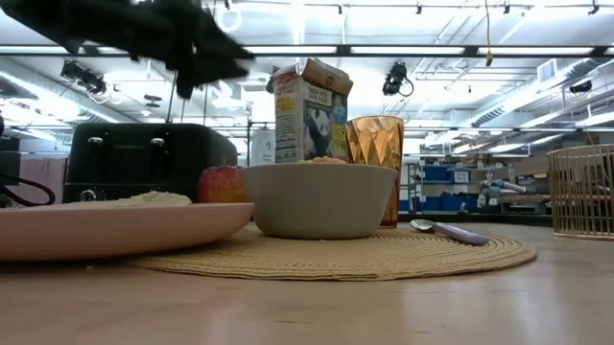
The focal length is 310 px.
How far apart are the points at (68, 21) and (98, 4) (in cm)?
3.7
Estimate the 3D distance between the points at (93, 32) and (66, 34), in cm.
2.6
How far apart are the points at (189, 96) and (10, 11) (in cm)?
20.3
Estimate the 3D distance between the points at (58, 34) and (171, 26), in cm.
13.1
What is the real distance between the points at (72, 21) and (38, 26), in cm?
5.0
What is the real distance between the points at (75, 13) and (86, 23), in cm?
1.3
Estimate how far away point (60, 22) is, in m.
0.343
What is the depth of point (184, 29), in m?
0.326
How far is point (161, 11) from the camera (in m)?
0.375
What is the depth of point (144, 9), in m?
0.364
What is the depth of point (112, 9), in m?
0.348
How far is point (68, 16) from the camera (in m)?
0.341
